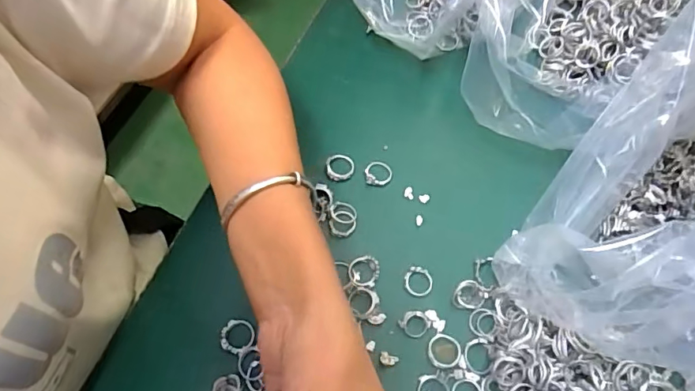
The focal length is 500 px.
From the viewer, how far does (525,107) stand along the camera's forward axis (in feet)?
1.347

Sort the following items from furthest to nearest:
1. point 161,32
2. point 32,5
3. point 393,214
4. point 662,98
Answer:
point 393,214, point 662,98, point 161,32, point 32,5

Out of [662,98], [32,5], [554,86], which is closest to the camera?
[32,5]

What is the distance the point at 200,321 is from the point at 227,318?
0.060 feet

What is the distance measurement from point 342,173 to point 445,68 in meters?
0.141

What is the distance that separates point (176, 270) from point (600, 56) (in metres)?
0.377

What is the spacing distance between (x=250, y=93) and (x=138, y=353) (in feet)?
0.614

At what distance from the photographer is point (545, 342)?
0.330m

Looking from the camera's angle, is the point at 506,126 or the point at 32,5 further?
the point at 506,126

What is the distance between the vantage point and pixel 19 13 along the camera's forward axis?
210 mm

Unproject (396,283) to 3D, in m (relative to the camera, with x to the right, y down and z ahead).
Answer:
(0.035, 0.062, 0.363)

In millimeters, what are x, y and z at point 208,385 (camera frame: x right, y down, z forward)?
(-91, 124, 332)

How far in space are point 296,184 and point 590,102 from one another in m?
0.262

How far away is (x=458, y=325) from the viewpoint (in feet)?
1.154

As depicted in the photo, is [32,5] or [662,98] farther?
[662,98]

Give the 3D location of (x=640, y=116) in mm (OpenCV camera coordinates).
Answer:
(185, -50, 316)

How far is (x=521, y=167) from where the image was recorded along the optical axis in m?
0.388

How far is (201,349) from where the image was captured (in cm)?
34.0

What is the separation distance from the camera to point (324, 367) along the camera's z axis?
22.6 centimetres

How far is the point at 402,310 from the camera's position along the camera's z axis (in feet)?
1.159

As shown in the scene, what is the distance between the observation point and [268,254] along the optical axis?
270 mm

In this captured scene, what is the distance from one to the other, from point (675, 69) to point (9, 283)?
36.2 cm

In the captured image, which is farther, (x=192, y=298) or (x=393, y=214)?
(x=393, y=214)
